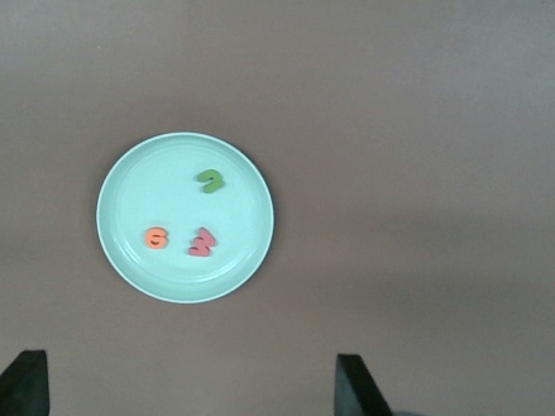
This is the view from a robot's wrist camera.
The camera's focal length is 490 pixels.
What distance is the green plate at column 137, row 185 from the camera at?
About 0.561 metres
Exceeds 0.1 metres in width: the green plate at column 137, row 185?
Yes
